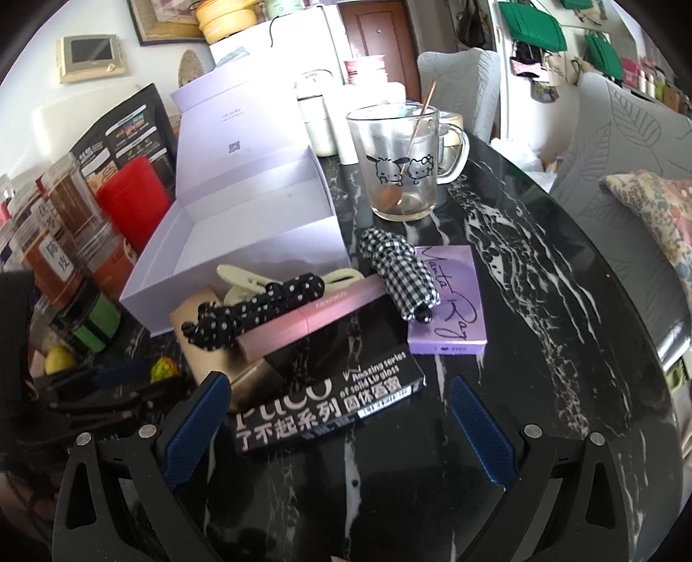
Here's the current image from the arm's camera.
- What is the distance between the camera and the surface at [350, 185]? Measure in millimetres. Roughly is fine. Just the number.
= 339
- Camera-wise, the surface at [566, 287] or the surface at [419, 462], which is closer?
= surface at [419, 462]
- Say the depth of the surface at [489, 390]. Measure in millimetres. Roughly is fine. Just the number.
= 136
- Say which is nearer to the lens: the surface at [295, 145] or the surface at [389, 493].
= surface at [389, 493]
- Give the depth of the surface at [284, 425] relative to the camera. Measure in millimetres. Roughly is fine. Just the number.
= 133
